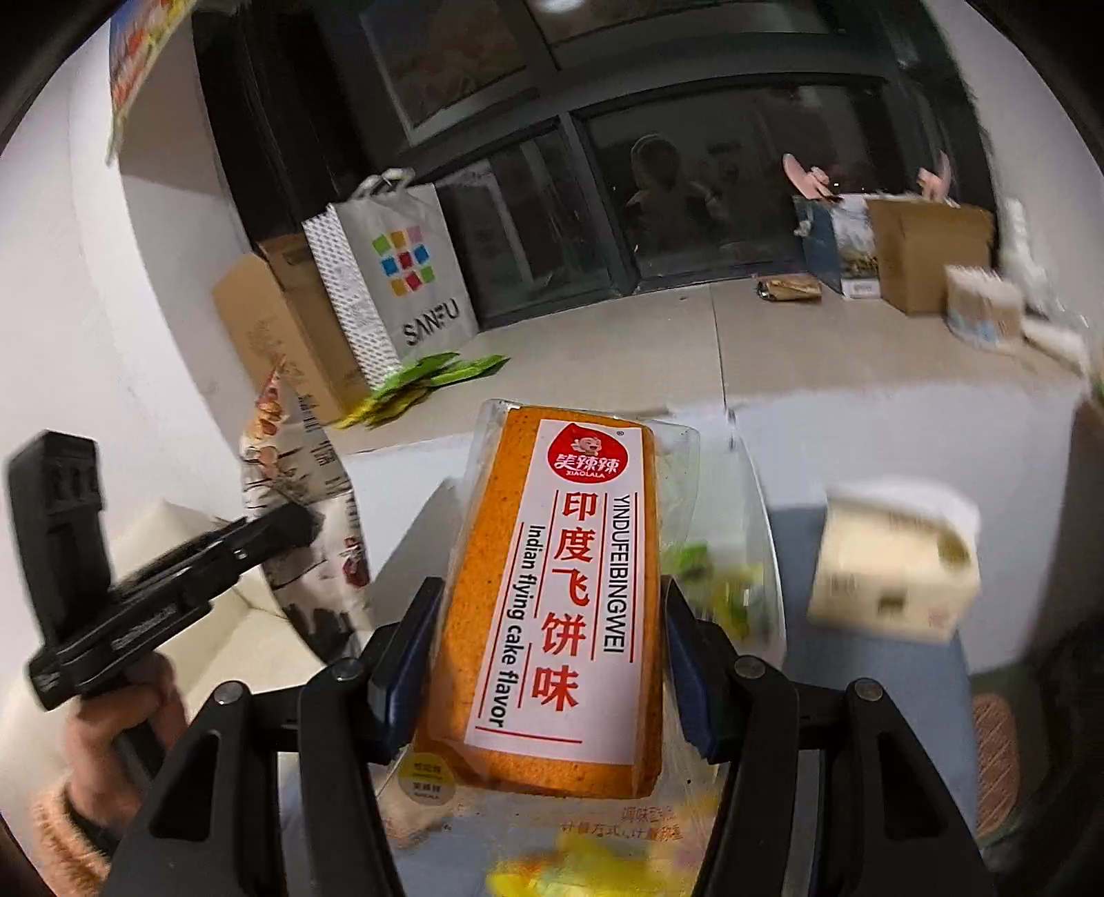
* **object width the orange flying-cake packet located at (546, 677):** 2in.
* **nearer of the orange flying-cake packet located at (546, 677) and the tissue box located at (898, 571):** The orange flying-cake packet.
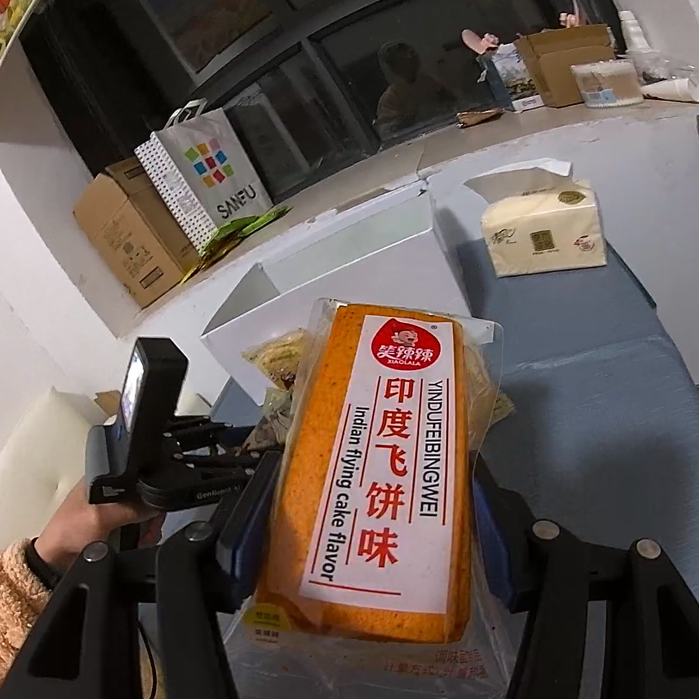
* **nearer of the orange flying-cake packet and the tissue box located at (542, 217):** The orange flying-cake packet.
